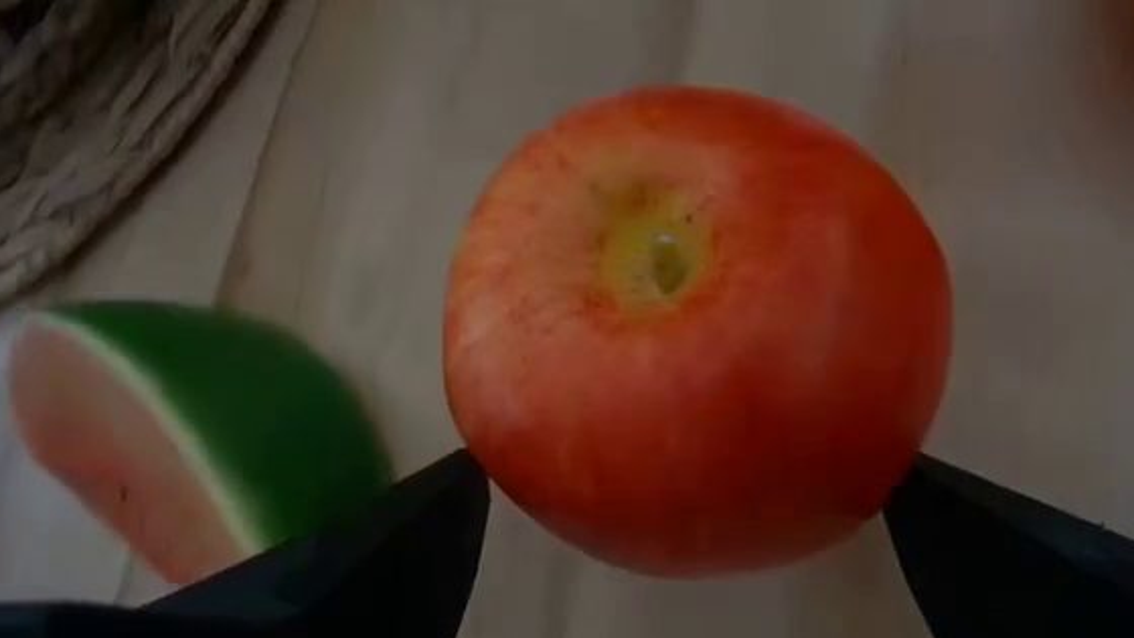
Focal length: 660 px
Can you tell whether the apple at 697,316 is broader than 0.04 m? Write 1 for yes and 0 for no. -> 1
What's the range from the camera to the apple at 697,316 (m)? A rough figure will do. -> around 0.08 m
